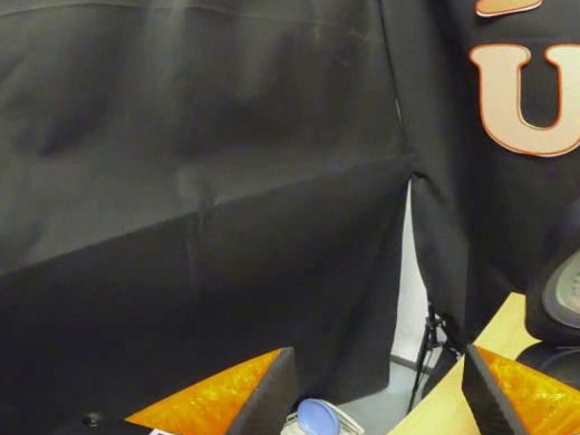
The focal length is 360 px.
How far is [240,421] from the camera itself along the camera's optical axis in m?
0.09

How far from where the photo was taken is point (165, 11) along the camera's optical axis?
48.2 cm

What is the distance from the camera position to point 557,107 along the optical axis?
619mm

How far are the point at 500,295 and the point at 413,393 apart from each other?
24.14 inches

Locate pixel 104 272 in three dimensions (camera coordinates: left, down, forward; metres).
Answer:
(0.259, 0.084, 0.439)

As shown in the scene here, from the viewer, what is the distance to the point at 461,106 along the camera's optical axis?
888 millimetres

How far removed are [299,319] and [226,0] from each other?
808 mm

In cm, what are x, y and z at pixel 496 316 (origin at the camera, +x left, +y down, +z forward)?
(-46.6, 26.9, 69.4)

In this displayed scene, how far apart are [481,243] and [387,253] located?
0.31m

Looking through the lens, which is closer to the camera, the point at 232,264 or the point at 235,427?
the point at 235,427

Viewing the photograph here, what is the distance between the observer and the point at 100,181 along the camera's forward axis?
441mm

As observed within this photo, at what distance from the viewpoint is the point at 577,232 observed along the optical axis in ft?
0.75

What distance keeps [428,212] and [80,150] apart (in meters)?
0.97

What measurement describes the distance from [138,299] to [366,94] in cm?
78.1

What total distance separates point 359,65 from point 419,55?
21.7cm

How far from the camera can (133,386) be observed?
0.50 m

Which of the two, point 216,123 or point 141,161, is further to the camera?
point 216,123

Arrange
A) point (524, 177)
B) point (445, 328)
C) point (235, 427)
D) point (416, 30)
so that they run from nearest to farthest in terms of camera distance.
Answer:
point (235, 427)
point (524, 177)
point (416, 30)
point (445, 328)

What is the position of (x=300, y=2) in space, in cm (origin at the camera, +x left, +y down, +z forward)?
(0.8, -56.9, 70.1)

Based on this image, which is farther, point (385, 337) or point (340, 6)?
point (385, 337)

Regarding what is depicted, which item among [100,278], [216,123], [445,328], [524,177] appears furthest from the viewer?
[445,328]

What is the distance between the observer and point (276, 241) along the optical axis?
684 millimetres

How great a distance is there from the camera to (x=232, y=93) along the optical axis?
0.60 m
